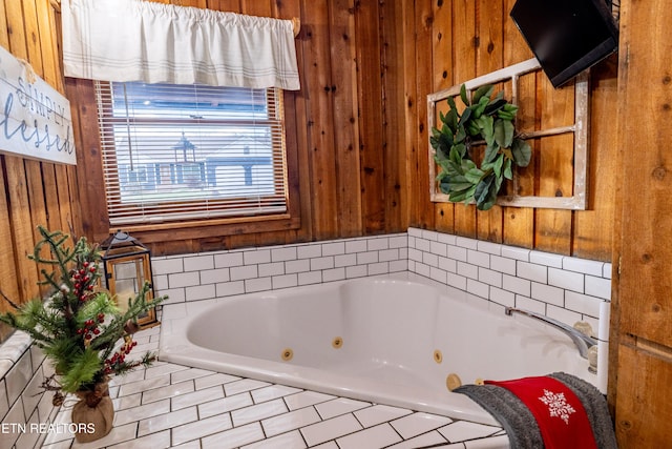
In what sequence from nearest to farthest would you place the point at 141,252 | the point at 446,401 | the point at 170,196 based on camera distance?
the point at 446,401
the point at 141,252
the point at 170,196

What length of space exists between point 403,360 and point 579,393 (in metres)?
1.21

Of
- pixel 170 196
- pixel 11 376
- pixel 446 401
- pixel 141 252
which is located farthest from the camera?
pixel 170 196

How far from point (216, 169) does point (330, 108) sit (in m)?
0.76

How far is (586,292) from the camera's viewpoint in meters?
1.44

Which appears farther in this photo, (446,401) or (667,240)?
(446,401)

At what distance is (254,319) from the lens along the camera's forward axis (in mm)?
2041

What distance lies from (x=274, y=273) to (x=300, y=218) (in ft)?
1.19

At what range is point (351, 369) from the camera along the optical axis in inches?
86.8

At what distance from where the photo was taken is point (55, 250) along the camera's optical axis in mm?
881

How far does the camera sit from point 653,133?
870 millimetres

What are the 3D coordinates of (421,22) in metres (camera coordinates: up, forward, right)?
(1.18, 2.21, 0.50)

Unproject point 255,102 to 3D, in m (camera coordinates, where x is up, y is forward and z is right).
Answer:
(0.69, 2.13, -0.45)

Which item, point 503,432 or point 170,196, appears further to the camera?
point 170,196

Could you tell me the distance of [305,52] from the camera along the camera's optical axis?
2180 mm

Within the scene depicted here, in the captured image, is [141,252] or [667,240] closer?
[667,240]

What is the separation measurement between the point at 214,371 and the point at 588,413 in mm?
1130

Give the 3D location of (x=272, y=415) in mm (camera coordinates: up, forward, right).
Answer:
(-524, 1035, -174)

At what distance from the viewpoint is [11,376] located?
0.83m

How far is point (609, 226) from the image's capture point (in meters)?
1.37

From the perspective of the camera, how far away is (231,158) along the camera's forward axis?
6.91 ft

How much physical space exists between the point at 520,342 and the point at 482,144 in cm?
92

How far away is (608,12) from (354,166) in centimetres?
141
